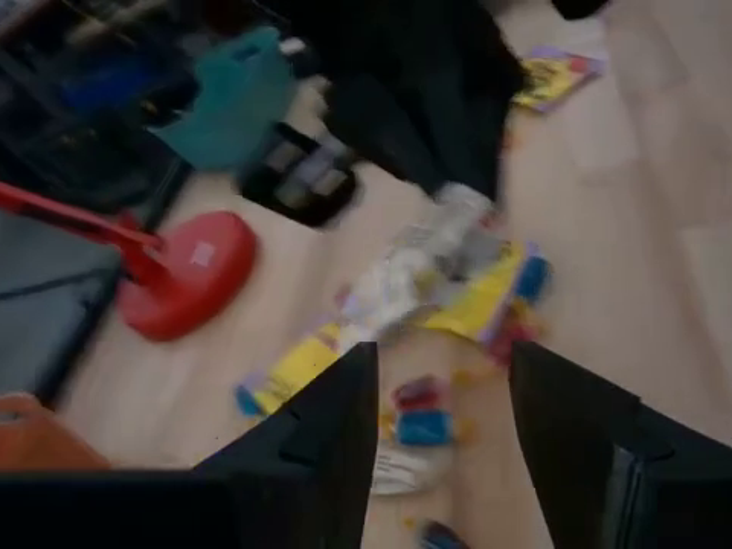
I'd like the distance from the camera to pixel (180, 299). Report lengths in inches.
17.5in
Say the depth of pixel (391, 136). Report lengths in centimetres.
17.7cm
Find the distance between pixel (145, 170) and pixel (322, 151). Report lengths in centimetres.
288.9cm
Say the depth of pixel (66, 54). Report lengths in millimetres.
3138mm
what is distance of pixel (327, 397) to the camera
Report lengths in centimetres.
7.7cm
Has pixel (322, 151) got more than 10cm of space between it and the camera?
Yes
